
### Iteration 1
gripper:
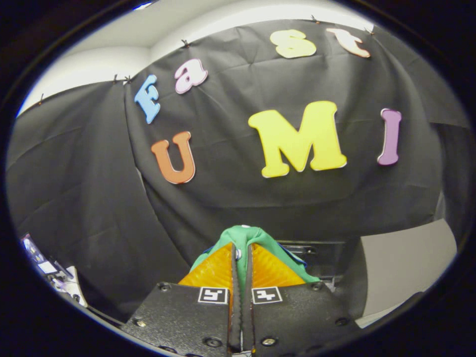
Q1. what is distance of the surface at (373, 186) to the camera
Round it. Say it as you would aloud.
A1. Fifty-four centimetres.

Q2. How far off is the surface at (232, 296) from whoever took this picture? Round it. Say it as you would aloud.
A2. Six centimetres.

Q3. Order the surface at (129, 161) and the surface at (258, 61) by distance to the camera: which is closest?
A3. The surface at (258, 61).

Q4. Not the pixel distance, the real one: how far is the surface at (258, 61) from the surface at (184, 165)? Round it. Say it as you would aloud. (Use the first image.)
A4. Seventy centimetres.

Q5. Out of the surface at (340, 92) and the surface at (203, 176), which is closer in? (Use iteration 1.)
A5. The surface at (340, 92).


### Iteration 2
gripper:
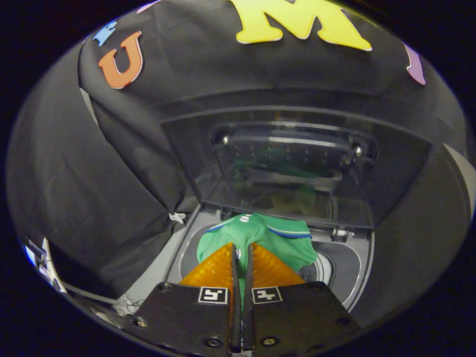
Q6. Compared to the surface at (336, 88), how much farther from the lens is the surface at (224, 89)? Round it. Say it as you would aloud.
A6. Eleven centimetres.

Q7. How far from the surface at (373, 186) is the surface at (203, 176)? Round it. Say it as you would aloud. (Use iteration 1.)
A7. Eighty-five centimetres.


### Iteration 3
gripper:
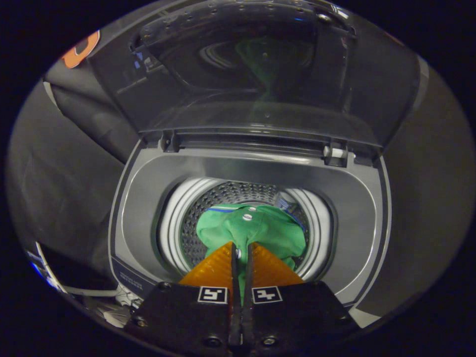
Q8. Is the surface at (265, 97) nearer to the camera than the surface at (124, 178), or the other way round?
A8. The surface at (265, 97).

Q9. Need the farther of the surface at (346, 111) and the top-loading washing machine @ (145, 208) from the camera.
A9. The top-loading washing machine @ (145, 208).

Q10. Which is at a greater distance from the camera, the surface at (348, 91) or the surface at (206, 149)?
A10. The surface at (206, 149).


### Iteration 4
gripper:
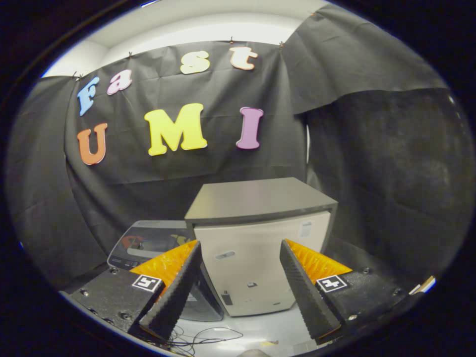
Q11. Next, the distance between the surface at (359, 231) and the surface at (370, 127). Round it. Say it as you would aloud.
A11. Forty-eight centimetres.

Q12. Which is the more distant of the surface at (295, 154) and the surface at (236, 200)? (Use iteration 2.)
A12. The surface at (236, 200).

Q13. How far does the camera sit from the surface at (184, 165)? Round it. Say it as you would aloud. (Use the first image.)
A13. Eighty-three centimetres.

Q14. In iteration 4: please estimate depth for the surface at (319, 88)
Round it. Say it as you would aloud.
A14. Forty-two centimetres.

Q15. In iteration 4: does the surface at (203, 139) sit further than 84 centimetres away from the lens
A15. No.

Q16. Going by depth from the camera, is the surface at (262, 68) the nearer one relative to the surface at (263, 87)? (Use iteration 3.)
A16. Yes.

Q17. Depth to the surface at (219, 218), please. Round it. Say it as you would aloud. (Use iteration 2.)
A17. Thirty-two centimetres.

